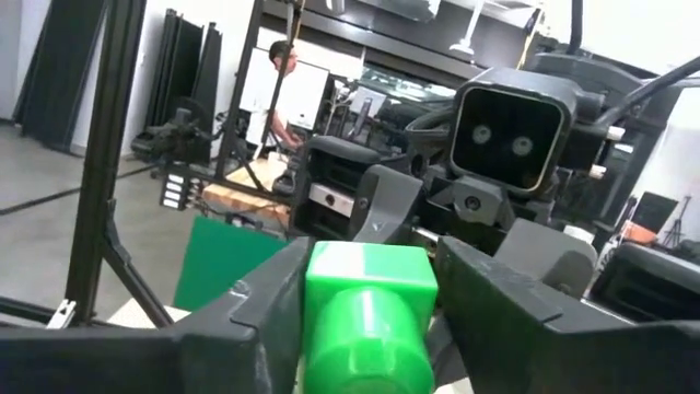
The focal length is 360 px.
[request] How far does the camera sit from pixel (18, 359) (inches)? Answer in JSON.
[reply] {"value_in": 1.3}
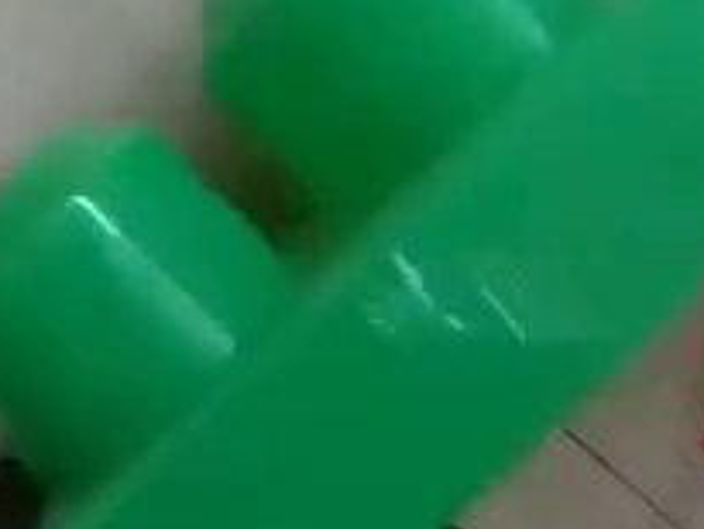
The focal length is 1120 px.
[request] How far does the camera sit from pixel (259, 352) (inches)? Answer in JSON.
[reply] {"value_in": 3.0}
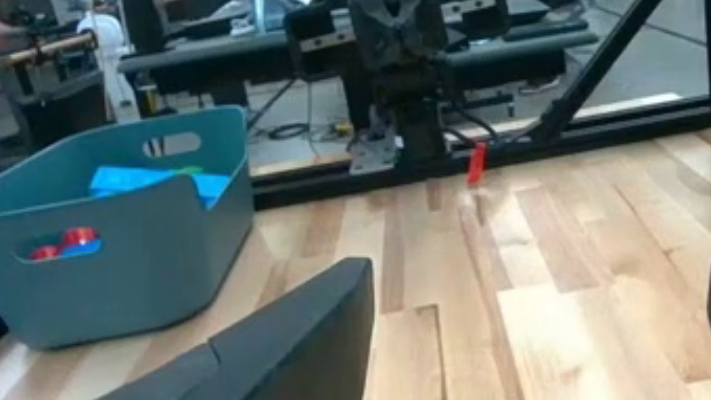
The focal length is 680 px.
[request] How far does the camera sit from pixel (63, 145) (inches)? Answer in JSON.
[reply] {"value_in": 28.8}
